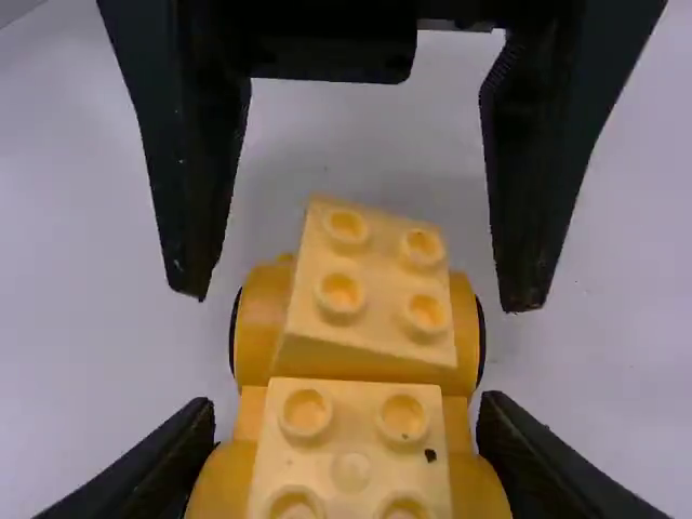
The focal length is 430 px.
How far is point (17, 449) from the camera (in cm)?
10.9
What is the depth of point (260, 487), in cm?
6.6
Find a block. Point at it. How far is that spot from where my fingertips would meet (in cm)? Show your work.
Where the fingertips would meet: pixel (350, 419), depth ≈ 9.5 cm
Block: pixel (349, 449), depth ≈ 7.0 cm
Forward = object depth - fingertip depth = 7.0 - 9.5 = -2.5 cm
Right of the fingertips ≈ 0.0 cm
Down from the fingertips ≈ -0.4 cm
Distance = sqrt(forward^2 + right^2 + down^2) = sqrt((-2.5)^2 + 0.0^2 + (-0.4)^2) = 2.5 cm
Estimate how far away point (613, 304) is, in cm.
13.7
